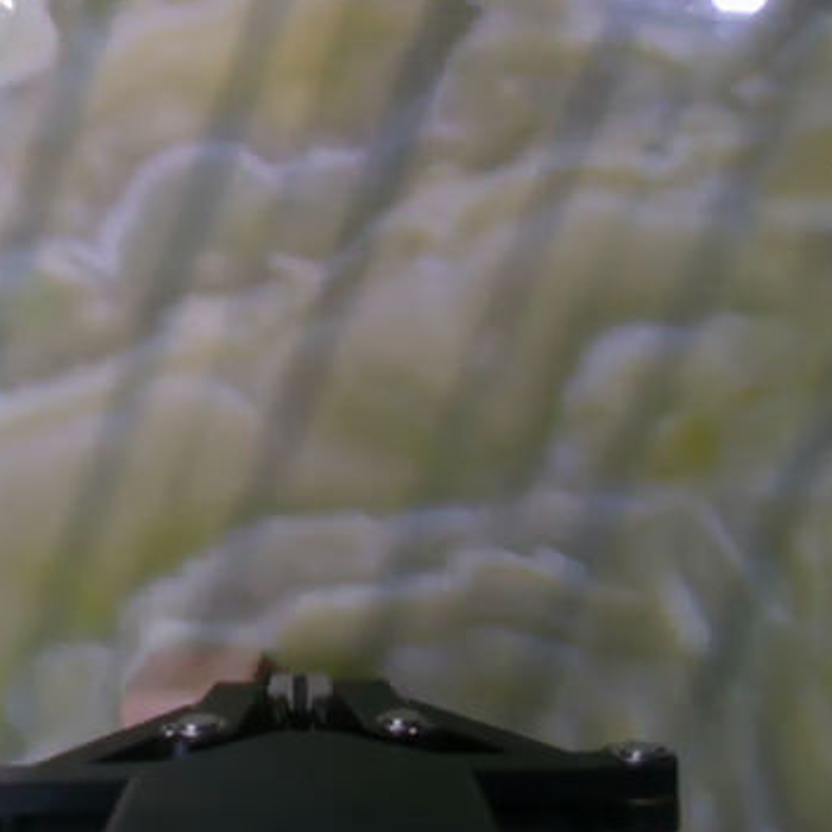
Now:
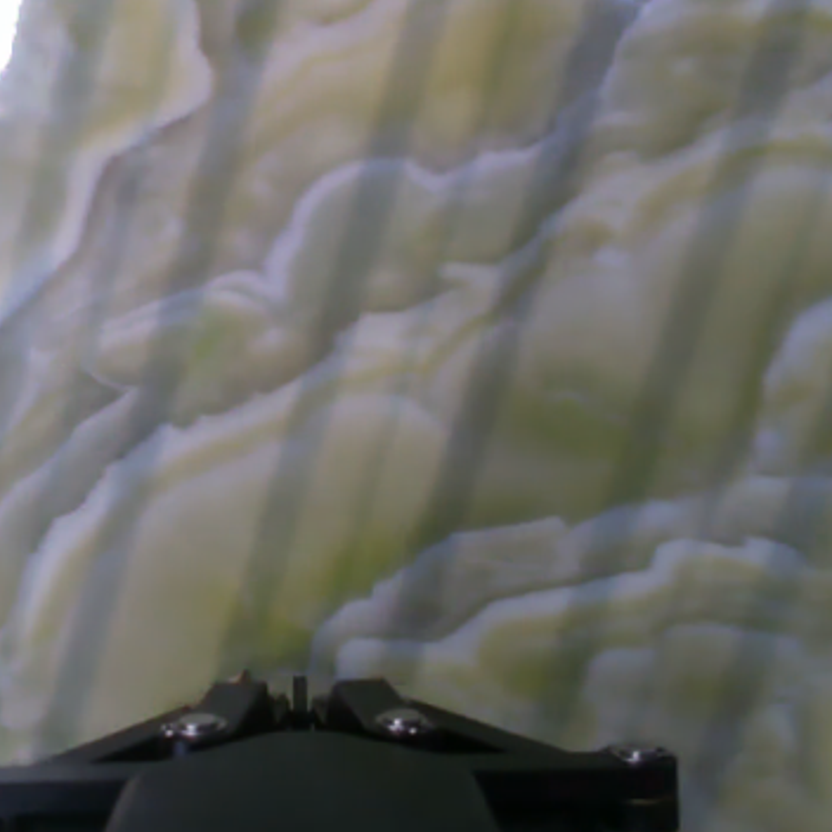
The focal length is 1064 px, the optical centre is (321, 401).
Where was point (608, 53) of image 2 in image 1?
[443, 63]
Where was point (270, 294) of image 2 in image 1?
[100, 266]
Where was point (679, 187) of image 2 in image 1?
[500, 202]
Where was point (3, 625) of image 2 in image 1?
out of view
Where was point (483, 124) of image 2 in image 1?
[316, 120]
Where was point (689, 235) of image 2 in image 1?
[506, 249]
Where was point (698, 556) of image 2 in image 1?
[494, 563]
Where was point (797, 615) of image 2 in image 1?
[579, 627]
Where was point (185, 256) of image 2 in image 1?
[19, 222]
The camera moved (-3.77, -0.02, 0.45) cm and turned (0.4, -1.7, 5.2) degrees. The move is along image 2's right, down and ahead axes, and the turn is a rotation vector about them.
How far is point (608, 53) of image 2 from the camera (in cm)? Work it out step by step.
Match in image 1: (443, 63)
Lens distortion: small
Without the rotation = (443, 63) rotated by (-0.4, 1.7, -5.2) degrees = (444, 59)
Parallax in x = 444 - 608 = -164 px
Pixels from centre = 444 - 321 = 123 px
Depth = (focal length * move right - pixels from centre * move ahead) / parallax = (1064 * (-3.77) - 123 * 0.45) / (-164) = (-4011.28 - 55.35) / (-164) = -4066.63 / (-164) = 24.8 cm
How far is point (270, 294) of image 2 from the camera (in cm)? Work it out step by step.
Match in image 1: (100, 266)
Lens distortion: small
Without the rotation = (100, 266) rotated by (-0.4, 1.7, -5.2) degrees = (122, 293)
Parallax in x = 122 - 270 = -148 px
Pixels from centre = 122 - 321 = -199 px
Depth = (focal length * move right - pixels from centre * move ahead) / parallax = (1064 * (-3.77) - (-199) * 0.45) / (-148) = (-4011.28 - (-89.55)) / (-148) = -3921.73 / (-148) = 26.5 cm
